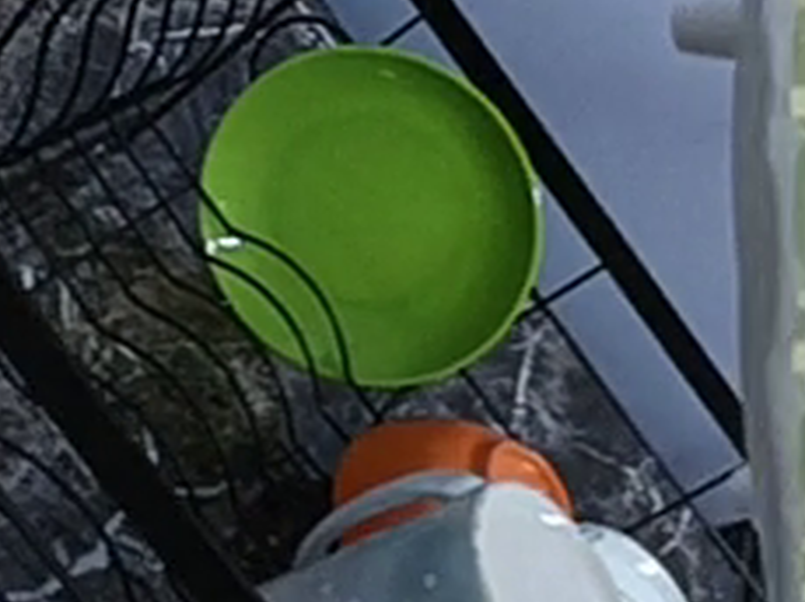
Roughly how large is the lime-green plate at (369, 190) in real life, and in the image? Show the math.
True size ≈ 14.8 cm
Edges: (201, 218), (540, 218)
Apparent size = 540 − 201 = 339 px
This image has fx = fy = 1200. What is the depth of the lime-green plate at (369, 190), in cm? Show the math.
Depth = focal length × true size ÷ apparent size = 1200 × 14.8 ÷ 339 = 52.4 cm
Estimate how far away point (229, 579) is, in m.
0.22
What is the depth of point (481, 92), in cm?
48.5
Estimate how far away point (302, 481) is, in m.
0.50
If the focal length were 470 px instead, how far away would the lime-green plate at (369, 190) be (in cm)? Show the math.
Depth = focal length × true size ÷ apparent size = 470 × 14.8 ÷ 339 = 20.5 cm
